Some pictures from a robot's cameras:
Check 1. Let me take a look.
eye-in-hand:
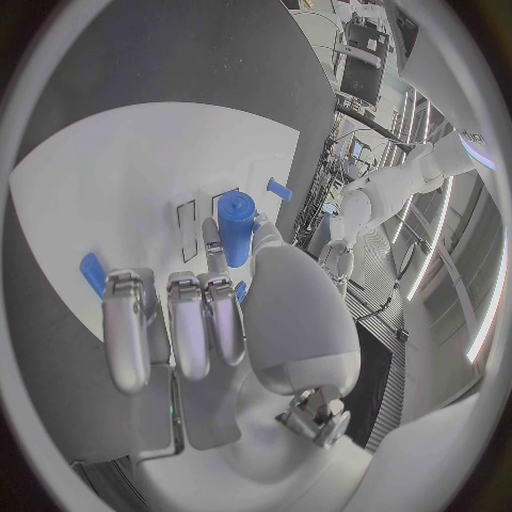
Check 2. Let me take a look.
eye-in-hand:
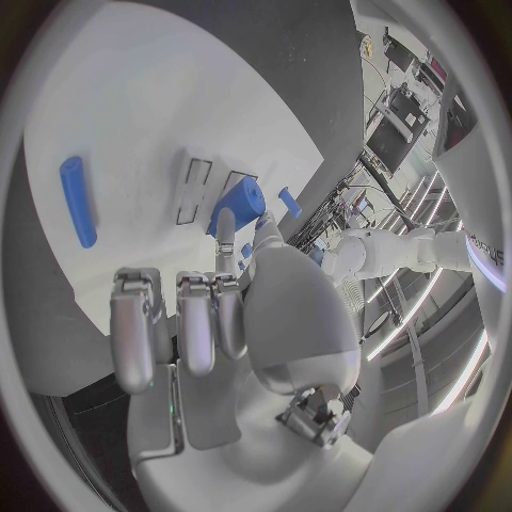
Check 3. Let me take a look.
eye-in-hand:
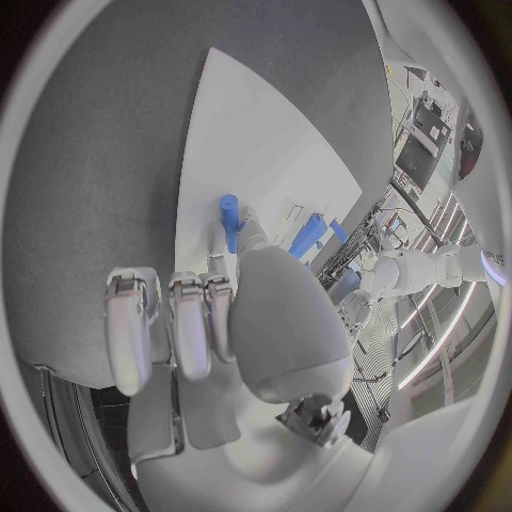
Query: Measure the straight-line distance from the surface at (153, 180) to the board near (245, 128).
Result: ~68 mm.
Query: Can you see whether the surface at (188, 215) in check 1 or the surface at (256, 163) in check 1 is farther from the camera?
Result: The surface at (256, 163) in check 1.
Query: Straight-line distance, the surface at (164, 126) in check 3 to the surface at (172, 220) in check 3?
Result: ~59 mm.
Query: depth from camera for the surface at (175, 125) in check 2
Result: ~72 mm.
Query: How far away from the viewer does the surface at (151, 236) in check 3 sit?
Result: ~101 mm.
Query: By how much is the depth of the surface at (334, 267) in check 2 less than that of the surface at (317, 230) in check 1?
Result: 646 mm.
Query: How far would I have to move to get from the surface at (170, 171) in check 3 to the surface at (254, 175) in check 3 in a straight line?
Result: ~65 mm.
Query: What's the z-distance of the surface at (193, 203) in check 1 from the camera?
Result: ~125 mm.
